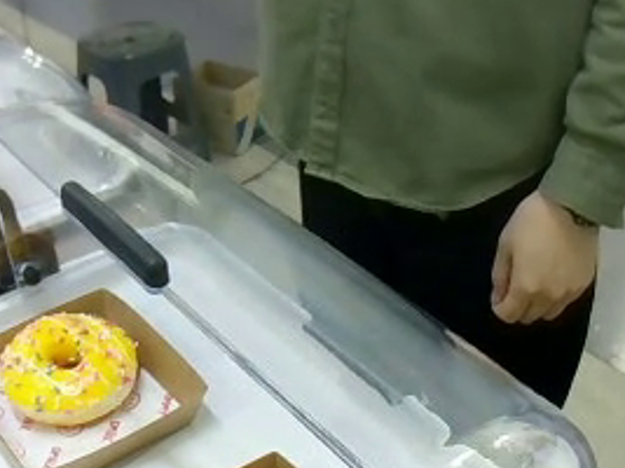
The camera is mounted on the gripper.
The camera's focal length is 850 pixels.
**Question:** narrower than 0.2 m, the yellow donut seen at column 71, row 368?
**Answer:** Yes

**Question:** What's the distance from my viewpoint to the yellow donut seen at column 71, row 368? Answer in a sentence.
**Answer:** The z-distance from the camera to the yellow donut seen at column 71, row 368 is 22.8 in.

